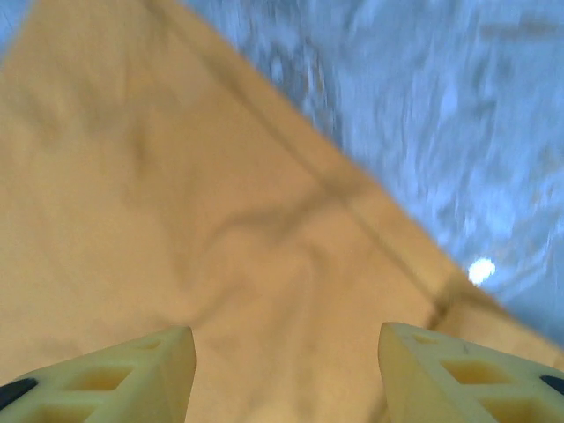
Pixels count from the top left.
**Question:** please estimate depth for point (107, 147)
**Answer:** Around 19.7cm.

**Question:** Quick check: how far is point (509, 189) from point (524, 166)?
**Answer:** Around 1.4cm.

**Question:** please estimate depth for point (524, 166)
**Answer:** Around 17.4cm.

**Question:** Give me the depth of point (317, 137).
**Answer:** Around 18.4cm.

**Question:** Tell me how far it is between point (205, 113) and point (160, 19).
**Answer:** Around 5.6cm.

**Question:** How far would I have to move to get from point (317, 137) to point (368, 40) in a straight line?
**Answer:** Around 5.5cm.

